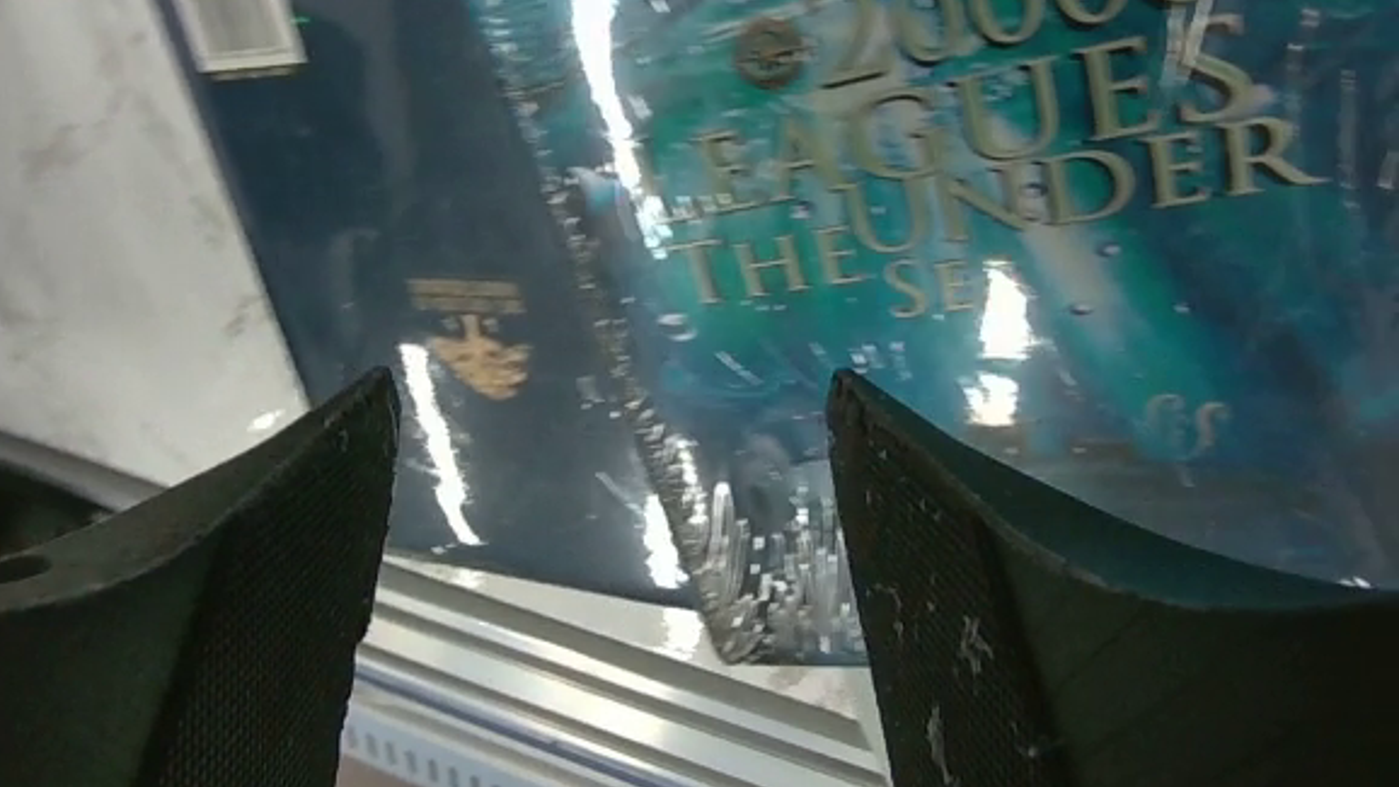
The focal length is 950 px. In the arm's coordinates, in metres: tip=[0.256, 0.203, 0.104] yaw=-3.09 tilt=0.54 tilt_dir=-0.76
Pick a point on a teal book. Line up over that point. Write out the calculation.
Teal book: at (940, 18)
Where the gripper would land: (702, 256)
Error right in the picture: about 0.039 m
Error up in the picture: about 0.051 m
Picture right, in the arm's axes = (cos(yaw), sin(yaw)) = (cos(-3.09), sin(-3.09)) = (-0.999, -0.052)
Picture up, in the arm's axes = (-sin(yaw), cos(yaw)) = (0.052, -0.999)
Move = error right * picture right + error up * picture up = 0.039 * (-0.999, -0.052) + 0.051 * (0.052, -0.999) = (-0.036, -0.053) m
Target = tip + move = (0.256, 0.203) + (-0.036, -0.053) = (0.220, 0.150) m
Distance to move = sqrt((-0.036)^2 + (-0.053)^2) = 0.064 m
Lined up before the move (within 0.02 m)? 0.064 >= 0.02, so no
